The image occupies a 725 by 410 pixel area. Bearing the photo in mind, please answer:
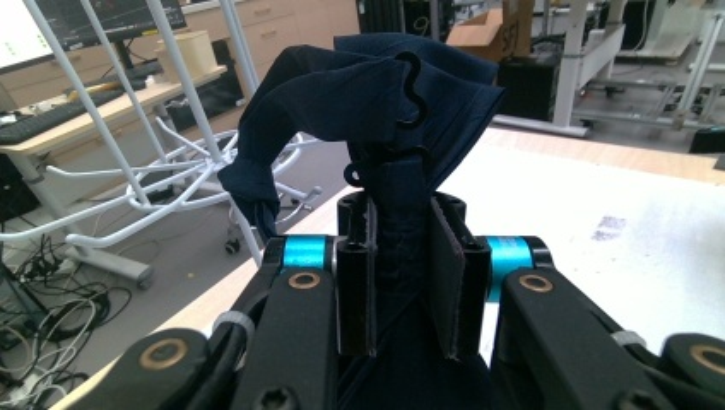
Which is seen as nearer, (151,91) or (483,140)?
(483,140)

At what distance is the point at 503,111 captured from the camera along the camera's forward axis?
2193 millimetres

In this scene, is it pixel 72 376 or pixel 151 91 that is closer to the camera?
pixel 72 376

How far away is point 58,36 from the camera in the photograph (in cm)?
136.6

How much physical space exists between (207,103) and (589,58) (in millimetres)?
2336

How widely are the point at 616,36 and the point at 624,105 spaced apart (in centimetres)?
41.8

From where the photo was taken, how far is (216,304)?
0.416 m

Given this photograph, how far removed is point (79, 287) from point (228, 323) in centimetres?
179.4

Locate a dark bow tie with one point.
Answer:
(377, 94)

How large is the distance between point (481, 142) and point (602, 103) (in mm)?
1986

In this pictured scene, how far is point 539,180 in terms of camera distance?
0.508 meters

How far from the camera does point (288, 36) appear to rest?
2823 millimetres

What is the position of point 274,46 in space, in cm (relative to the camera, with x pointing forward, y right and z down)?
(276.0, -65.9, -117.9)

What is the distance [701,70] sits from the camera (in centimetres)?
166.2

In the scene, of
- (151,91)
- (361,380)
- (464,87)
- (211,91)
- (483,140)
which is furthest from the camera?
(211,91)

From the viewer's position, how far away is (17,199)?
2028 millimetres

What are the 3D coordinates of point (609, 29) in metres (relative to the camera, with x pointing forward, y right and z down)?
(2.144, 1.438, -1.021)

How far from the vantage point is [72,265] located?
156.7 centimetres
